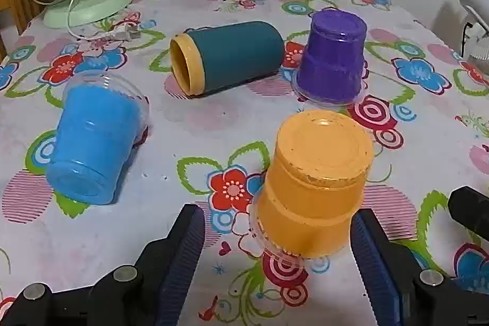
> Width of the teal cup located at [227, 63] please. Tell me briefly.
Around 63 mm, I'd say.
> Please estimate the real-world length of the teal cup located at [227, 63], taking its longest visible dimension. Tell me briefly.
Maybe 124 mm.
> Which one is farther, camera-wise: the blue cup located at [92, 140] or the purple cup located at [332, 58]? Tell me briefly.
Looks like the purple cup.
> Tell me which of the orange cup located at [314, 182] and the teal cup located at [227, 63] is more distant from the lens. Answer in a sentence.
I'd go with the teal cup.
